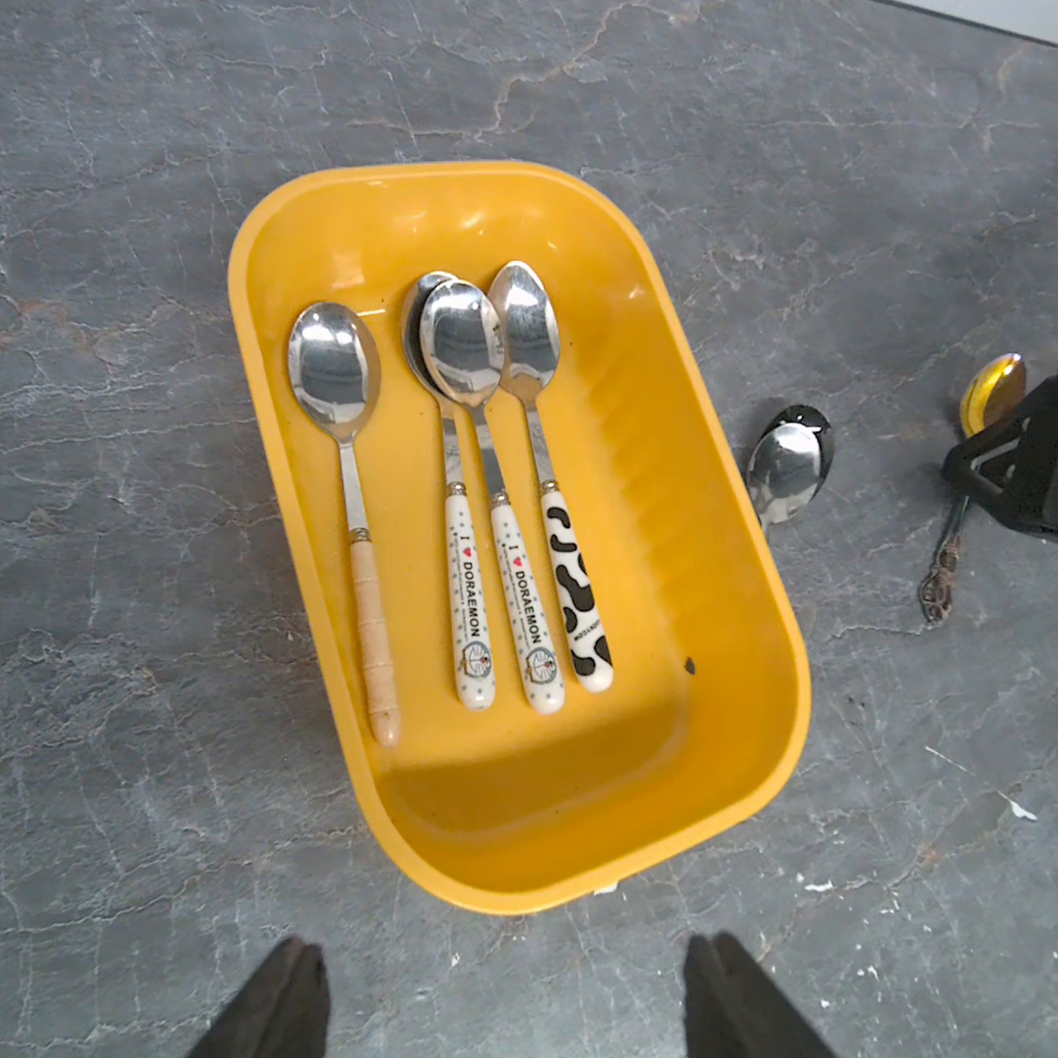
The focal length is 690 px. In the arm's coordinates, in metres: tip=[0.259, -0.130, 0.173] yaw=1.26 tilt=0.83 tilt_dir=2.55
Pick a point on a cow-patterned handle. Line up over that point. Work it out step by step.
Cow-patterned handle: pixel (560, 536)
Going straight down, the gripper lands at: (369, 874)
Gap right in the picture ~ 0.071 m
Gap up in the picture ~ 0.125 m
Picture right, in the arm's axes = (cos(yaw), sin(yaw)) = (cos(1.26), sin(1.26)) = (0.306, 0.952)
Picture up, in the arm's axes = (-sin(yaw), cos(yaw)) = (-0.952, 0.306)
Move = gap right * picture right + gap up * picture up = 0.071 * (0.306, 0.952) + 0.125 * (-0.952, 0.306) = (-0.097, 0.106) m
Target = tip + move = (0.259, -0.130) + (-0.097, 0.106) = (0.162, -0.024) m
Length of the move = sqrt((-0.097)**2 + 0.106**2) = 0.144 m
Lined up already (within 0.02 m)? 0.144 >= 0.02, so no
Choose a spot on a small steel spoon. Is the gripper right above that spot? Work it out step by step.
Small steel spoon: pixel (520, 297)
Going straight down, the gripper lands at: (369, 874)
Gap right in the picture ~ 0.049 m
Gap up in the picture ~ 0.223 m
Picture right, in the arm's axes = (cos(yaw), sin(yaw)) = (cos(1.26), sin(1.26)) = (0.306, 0.952)
Picture up, in the arm's axes = (-sin(yaw), cos(yaw)) = (-0.952, 0.306)
Move = gap right * picture right + gap up * picture up = 0.049 * (0.306, 0.952) + 0.223 * (-0.952, 0.306) = (-0.197, 0.115) m
Target = tip + move = (0.259, -0.130) + (-0.197, 0.115) = (0.062, -0.015) m
Length of the move = sqrt((-0.197)**2 + 0.115**2) = 0.228 m
Lined up (within 0.02 m)? 0.228 >= 0.02, so no
